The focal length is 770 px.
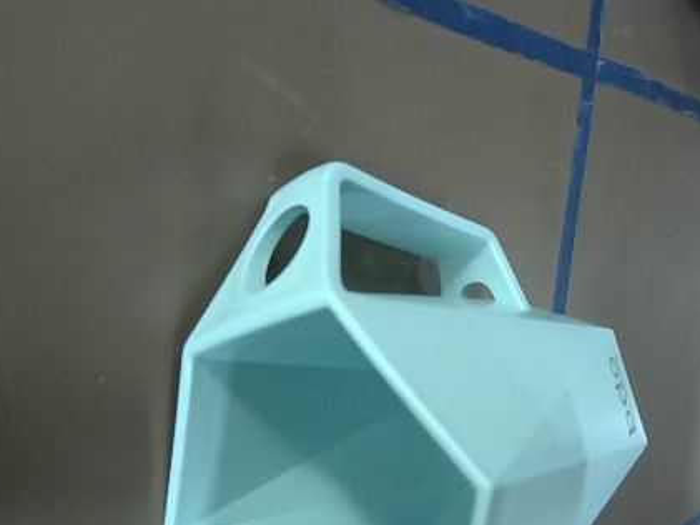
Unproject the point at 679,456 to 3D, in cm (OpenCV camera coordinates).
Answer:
(18.5, 10.9, 41.8)

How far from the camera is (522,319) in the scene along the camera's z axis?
169 mm

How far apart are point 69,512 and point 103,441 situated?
1.5 cm

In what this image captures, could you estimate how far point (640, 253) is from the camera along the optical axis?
1.107 feet

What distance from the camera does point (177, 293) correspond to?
16.6cm

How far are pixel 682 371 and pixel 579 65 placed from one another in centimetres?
20.8

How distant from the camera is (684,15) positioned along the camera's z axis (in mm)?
334

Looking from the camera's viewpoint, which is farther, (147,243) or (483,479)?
(147,243)

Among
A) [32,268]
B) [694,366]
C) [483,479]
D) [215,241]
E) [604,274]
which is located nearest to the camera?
[483,479]

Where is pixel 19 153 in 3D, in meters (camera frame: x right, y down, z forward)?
(-0.057, -0.019, 0.139)

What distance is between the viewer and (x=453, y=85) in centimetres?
22.2

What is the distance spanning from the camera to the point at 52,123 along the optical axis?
14.2 cm

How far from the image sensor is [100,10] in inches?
5.72

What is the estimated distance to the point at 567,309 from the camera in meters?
0.294

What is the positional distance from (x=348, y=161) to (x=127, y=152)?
2.39 inches

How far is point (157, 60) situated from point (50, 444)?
7.7cm

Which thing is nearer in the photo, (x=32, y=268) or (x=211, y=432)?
(x=32, y=268)

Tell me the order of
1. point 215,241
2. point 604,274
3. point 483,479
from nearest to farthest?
point 483,479
point 215,241
point 604,274

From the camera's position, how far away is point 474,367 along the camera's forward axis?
0.464 feet

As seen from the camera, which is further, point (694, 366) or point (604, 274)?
point (694, 366)

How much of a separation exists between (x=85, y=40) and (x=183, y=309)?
0.187ft

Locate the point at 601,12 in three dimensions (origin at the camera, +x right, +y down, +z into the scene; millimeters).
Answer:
(93, -93, 279)

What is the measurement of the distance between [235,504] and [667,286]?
26.6cm
